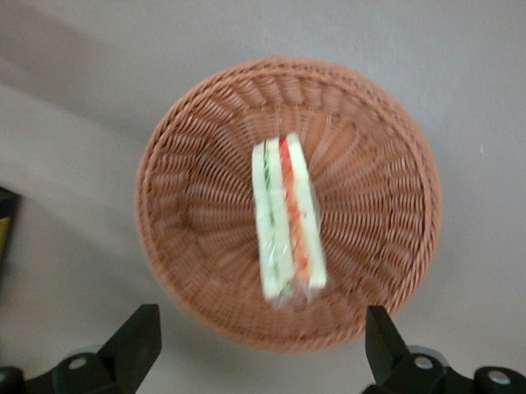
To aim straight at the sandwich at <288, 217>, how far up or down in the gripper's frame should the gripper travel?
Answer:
Up by 0.014 m
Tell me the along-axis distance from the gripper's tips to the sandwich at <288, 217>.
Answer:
Around 0.137 m
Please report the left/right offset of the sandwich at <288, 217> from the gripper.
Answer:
Right by 0.010 m
